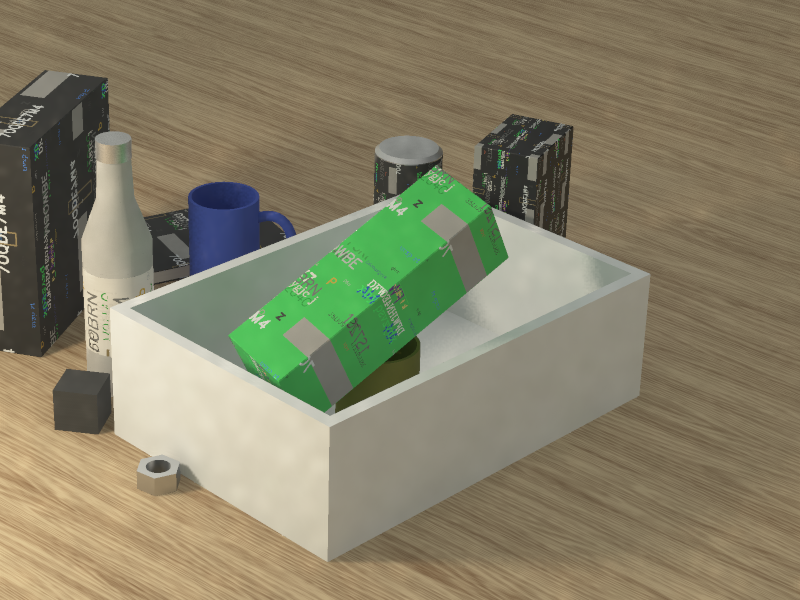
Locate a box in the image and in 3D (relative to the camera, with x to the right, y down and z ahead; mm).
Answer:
[373, 292], at (-21, -6, 1627)

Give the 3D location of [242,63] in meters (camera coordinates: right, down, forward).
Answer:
(-0.193, -0.289, 2.541)

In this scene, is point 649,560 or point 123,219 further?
point 123,219

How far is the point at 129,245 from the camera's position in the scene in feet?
5.725

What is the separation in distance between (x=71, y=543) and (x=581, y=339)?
1.491ft

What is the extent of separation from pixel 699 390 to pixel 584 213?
37.9 cm

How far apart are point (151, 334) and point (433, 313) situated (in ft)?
0.746

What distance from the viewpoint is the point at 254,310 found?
5.925 feet

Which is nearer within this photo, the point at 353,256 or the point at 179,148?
the point at 353,256

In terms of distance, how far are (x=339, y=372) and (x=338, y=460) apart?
0.105 metres

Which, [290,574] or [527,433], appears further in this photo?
[527,433]

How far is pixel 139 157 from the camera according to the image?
2.274 meters

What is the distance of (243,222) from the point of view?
1926mm

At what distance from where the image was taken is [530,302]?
1.879 meters

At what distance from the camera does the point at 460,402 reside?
1.644m

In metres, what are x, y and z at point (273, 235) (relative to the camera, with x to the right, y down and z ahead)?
(-0.126, -0.064, 2.074)

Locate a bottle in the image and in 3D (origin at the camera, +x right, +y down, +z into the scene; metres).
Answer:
[113,248], at (-0.240, -0.043, 1.742)

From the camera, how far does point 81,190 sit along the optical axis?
6.235ft

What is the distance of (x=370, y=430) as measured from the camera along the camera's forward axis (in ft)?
5.158
